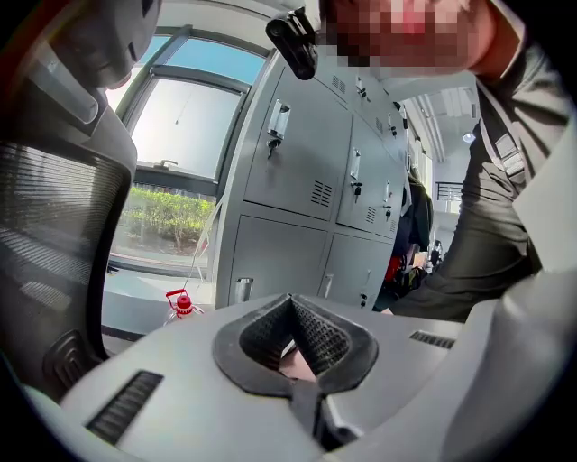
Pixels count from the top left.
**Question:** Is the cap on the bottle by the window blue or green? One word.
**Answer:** Red

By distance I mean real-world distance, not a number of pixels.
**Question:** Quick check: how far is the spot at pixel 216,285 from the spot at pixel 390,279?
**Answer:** 1377 mm

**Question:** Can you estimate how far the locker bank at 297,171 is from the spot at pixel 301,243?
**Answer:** 186 mm

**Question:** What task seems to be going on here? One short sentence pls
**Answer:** It's unclear, but someone seems to be holding or setting up the gripper near some lockers.

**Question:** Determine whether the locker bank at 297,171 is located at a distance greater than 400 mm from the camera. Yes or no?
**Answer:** no

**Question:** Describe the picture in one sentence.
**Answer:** A fisheye view over a gripper with dark textured jaws shows grey lockers, a window, a mesh-backed chair and a person in dark clothes whose face is pixelated.

